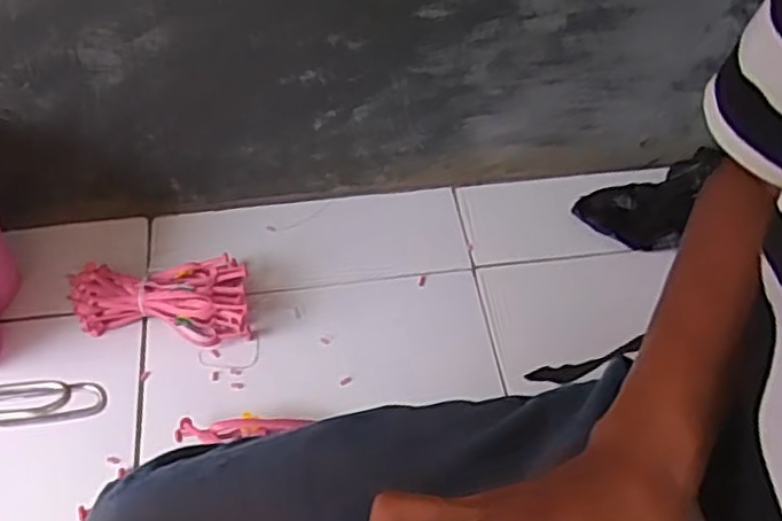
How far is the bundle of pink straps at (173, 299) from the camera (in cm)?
83.8
